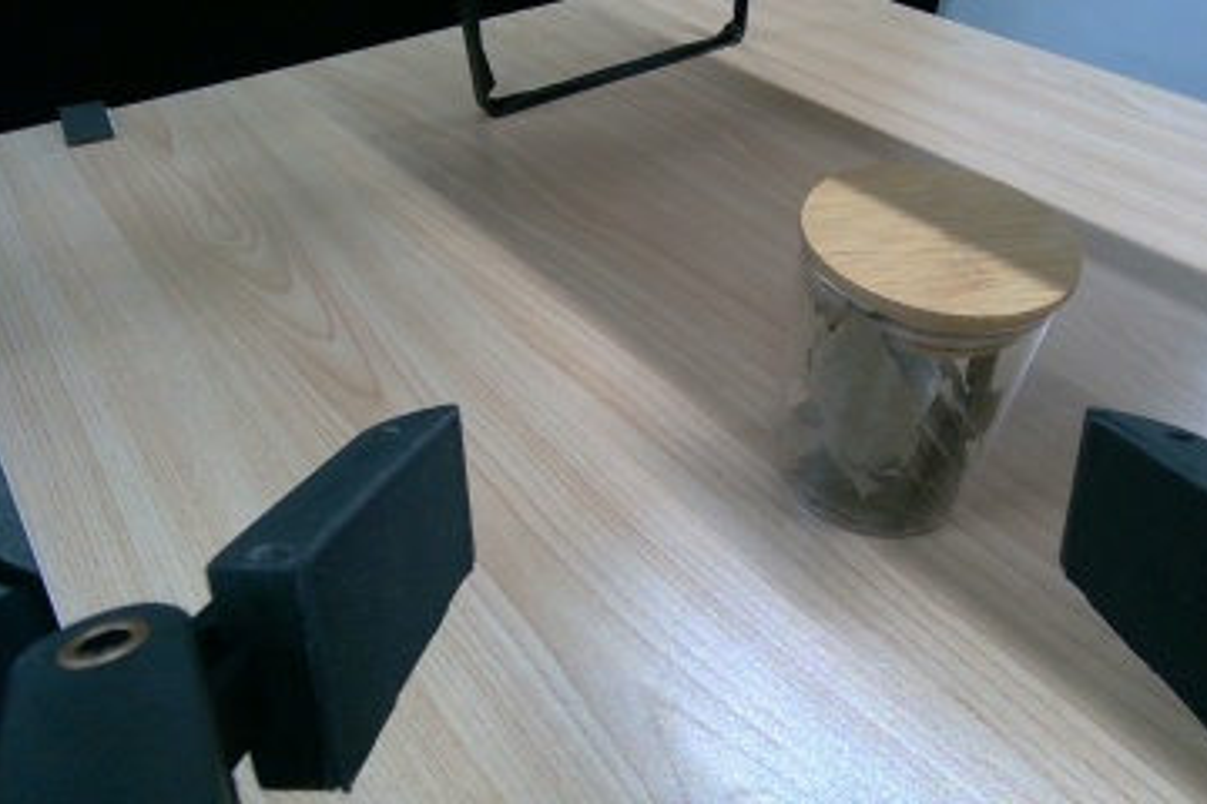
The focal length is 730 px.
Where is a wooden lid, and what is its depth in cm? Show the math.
Position in the image: (947, 252)
Endpoints: (808, 196), (1063, 298)
Size in pixels = sqrt((1063 - 808)^2 + (298 - 196)^2) = 275 px
Physical size ≈ 6.6 cm
Depth = focal length * physical size / size in pixels = 730 * 6.6 / 275 = 17.5 cm
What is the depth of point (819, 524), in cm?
21.8
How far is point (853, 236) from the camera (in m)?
0.17
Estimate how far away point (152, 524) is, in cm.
21.1
